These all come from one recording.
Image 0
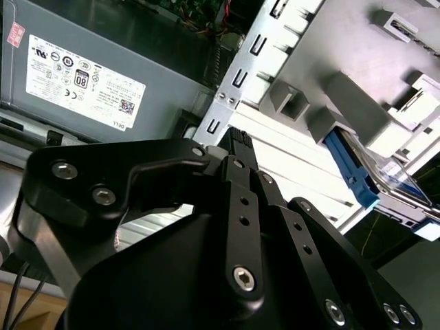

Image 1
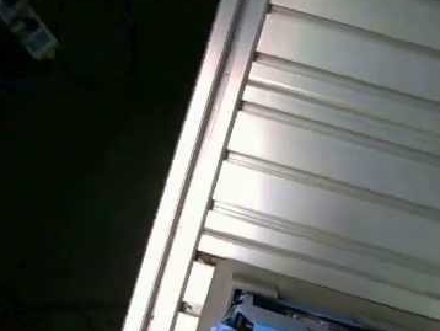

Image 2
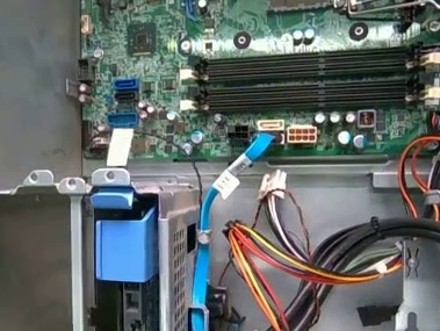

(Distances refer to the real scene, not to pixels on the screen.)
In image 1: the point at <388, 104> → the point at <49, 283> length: 106.3 cm.
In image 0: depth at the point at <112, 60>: 17.9 cm.
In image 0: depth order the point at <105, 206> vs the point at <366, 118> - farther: The point at <366, 118>.
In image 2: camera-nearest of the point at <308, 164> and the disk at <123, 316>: The disk at <123, 316>.
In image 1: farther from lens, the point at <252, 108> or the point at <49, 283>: The point at <49, 283>.
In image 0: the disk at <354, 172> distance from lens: 27.2 cm.
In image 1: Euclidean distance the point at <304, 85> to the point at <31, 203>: 102.8 cm.
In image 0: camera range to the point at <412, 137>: 37.6 cm.
